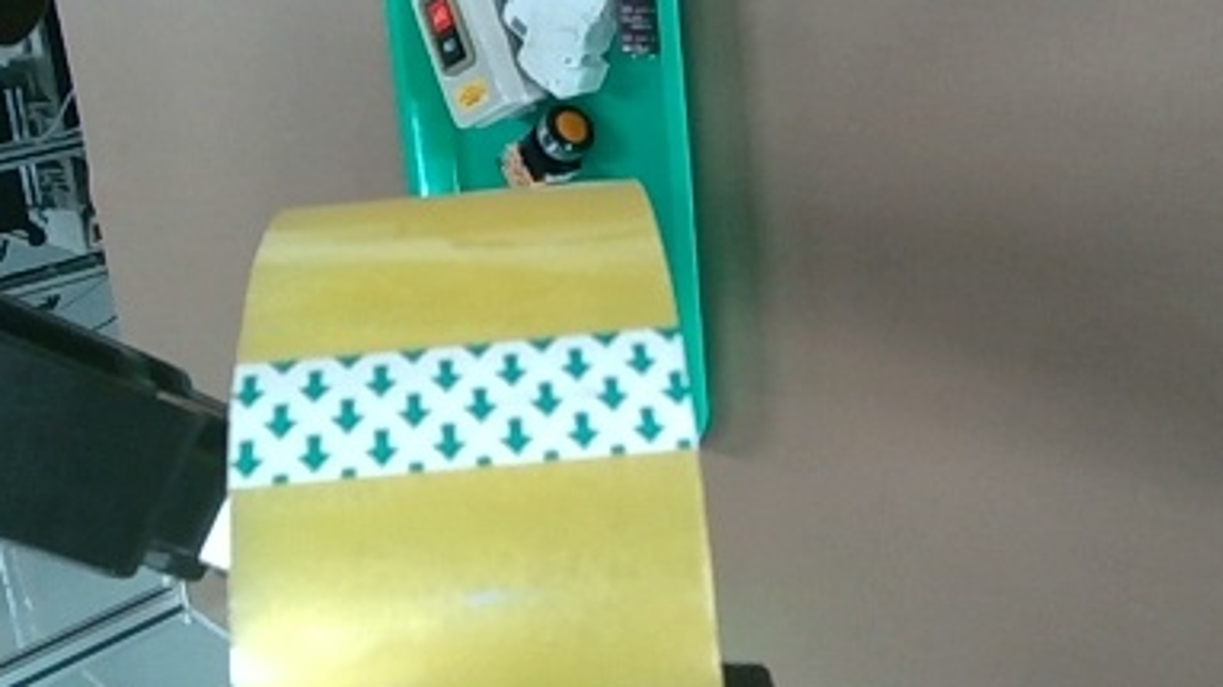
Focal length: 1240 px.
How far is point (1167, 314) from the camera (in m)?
0.58
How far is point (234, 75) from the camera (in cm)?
109.0
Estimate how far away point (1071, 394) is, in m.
0.62
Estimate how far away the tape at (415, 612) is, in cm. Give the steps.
Physical span ≈ 5.0 cm
Edges: (233, 630), (710, 585)
Apparent span = √((710 - 233)² + (630 - 585)²) = 479 px
Depth = focal length · physical span / apparent span = 1240 · 5.0 / 479 = 12.9 cm
